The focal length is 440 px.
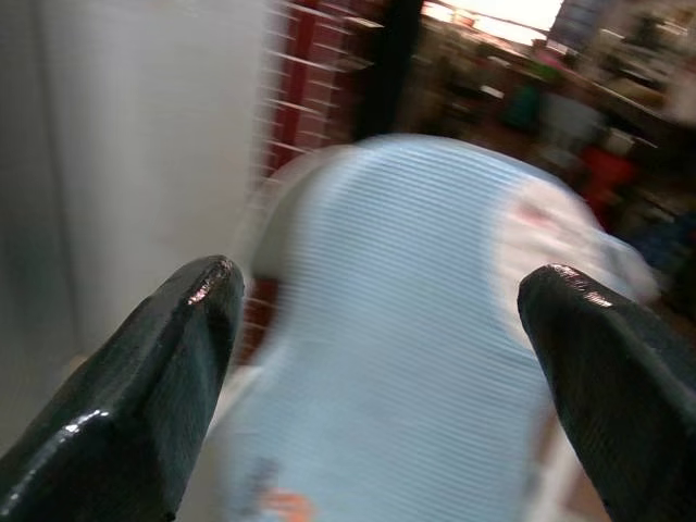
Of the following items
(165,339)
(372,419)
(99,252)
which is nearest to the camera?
(165,339)

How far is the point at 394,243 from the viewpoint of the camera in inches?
16.28

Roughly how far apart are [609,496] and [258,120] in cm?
59.2

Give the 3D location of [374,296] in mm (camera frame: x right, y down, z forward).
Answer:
(25, 39, 418)

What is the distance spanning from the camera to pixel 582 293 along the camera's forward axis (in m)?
0.082

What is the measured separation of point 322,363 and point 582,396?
36.5 cm

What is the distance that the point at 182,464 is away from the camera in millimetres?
72

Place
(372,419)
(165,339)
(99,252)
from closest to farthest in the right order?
1. (165,339)
2. (372,419)
3. (99,252)

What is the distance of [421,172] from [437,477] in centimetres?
27.1

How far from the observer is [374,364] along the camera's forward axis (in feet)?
1.355

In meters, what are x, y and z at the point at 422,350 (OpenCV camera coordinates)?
(0.068, 0.088, 0.405)

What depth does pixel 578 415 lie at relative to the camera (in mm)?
81

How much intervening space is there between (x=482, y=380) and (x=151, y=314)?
370 mm

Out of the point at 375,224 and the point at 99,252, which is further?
the point at 99,252

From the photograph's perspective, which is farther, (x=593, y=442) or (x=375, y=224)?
(x=375, y=224)

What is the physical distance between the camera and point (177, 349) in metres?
0.067

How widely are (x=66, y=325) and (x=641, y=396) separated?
939 mm

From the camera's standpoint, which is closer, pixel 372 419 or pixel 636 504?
pixel 636 504

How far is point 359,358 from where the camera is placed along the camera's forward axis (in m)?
0.418

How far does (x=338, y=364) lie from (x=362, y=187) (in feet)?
0.557

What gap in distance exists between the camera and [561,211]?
39.5 centimetres

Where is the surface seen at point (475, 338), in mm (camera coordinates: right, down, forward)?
(115, 75, 397)

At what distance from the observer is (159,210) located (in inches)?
32.34
